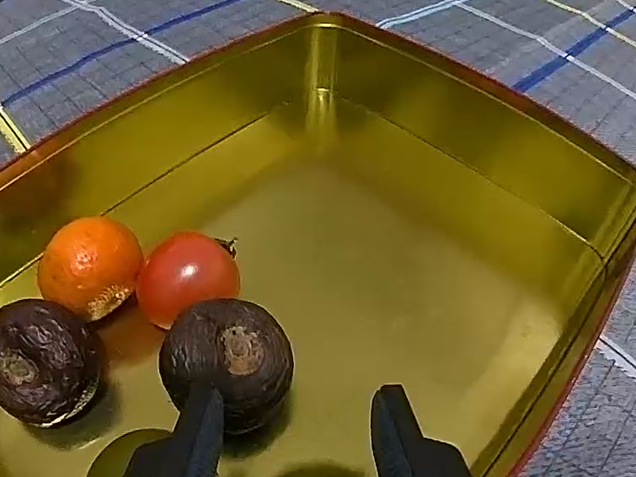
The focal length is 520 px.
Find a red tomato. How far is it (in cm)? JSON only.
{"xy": [192, 266], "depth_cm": 15.8}
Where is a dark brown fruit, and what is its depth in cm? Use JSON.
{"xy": [42, 357], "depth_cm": 13.8}
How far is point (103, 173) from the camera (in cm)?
19.3
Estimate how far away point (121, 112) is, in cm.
18.3
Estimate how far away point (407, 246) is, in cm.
20.0
